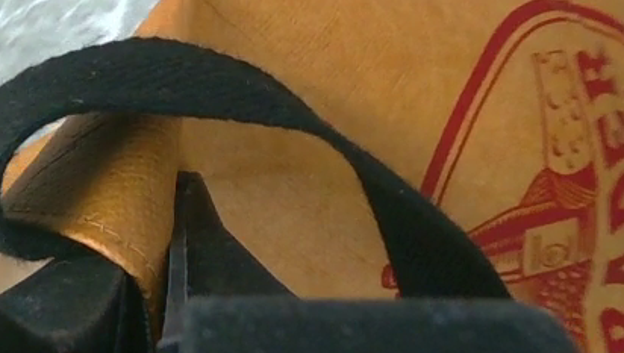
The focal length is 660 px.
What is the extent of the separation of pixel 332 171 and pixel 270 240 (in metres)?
0.03

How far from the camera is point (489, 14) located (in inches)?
7.94

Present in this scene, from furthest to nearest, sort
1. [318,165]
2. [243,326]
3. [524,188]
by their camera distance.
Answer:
[524,188] > [318,165] > [243,326]

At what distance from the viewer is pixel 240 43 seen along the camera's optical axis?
0.558 ft

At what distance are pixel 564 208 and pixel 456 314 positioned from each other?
19.2 centimetres

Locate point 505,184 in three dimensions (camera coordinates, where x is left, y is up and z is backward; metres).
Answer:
(-0.055, -0.001, -0.204)

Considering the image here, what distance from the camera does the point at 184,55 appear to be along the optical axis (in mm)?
104

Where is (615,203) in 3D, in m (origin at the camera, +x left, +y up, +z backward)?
(-0.093, -0.007, -0.226)

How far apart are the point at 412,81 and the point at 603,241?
0.278 feet

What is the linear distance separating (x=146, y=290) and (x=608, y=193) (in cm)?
17.9

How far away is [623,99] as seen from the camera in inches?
8.92

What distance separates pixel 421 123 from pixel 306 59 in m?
0.04

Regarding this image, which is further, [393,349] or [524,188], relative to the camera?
[524,188]

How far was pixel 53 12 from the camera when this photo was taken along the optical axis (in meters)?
0.42

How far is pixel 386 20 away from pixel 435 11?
16 mm

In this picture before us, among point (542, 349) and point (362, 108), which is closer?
point (542, 349)

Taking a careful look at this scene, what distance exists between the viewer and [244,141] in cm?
16.6

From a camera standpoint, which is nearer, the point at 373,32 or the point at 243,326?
the point at 243,326

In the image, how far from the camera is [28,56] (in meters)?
0.42

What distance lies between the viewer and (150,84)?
0.332ft

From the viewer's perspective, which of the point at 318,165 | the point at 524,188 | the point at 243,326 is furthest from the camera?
the point at 524,188

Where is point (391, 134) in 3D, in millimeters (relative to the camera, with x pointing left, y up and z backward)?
(-21, 12, -183)

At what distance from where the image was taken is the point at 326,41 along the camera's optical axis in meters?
0.18
